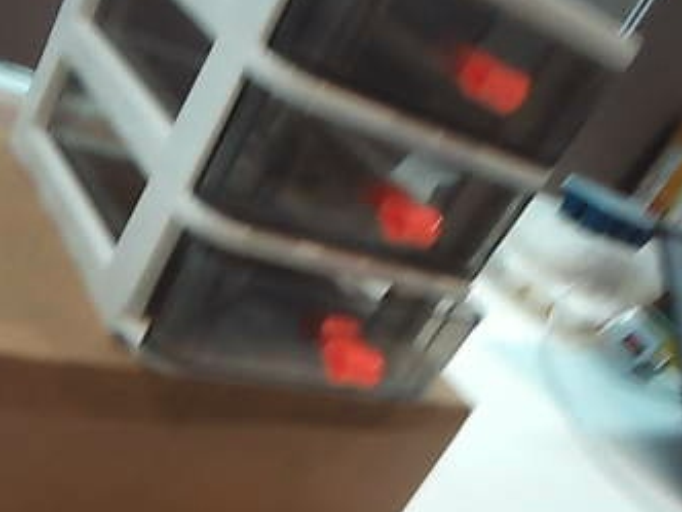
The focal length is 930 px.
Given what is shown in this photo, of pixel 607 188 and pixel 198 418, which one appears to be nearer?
pixel 198 418

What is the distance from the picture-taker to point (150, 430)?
317 millimetres

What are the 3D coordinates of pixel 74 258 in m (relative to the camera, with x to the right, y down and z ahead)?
(-0.099, 0.001, 0.341)

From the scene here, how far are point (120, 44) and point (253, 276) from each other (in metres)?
0.120

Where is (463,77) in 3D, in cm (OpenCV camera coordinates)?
(3.9, -5.7, 30.5)

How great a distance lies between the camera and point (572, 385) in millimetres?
795

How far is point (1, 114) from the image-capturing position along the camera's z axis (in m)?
0.691

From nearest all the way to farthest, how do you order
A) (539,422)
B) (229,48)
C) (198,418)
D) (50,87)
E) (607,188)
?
(229,48) → (198,418) → (50,87) → (539,422) → (607,188)

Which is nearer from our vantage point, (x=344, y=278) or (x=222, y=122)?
(x=222, y=122)

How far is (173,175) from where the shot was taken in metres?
0.293

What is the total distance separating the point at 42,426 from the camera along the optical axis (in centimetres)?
29.2

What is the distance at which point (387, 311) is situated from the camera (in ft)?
1.147

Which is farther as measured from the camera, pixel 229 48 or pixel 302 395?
pixel 302 395

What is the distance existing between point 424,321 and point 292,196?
0.087m

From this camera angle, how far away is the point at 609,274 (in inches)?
37.56

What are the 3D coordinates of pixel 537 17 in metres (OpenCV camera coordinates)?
(0.061, -0.075, 0.306)

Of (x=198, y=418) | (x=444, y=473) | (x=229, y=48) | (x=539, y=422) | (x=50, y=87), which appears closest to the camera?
(x=229, y=48)

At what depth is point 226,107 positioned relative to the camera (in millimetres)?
280

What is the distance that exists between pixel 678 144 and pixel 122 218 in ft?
3.196

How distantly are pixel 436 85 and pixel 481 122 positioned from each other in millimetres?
27

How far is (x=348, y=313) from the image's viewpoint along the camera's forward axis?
0.340 metres

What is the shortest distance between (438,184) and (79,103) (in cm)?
16.1

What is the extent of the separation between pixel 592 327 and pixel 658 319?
2.65 inches
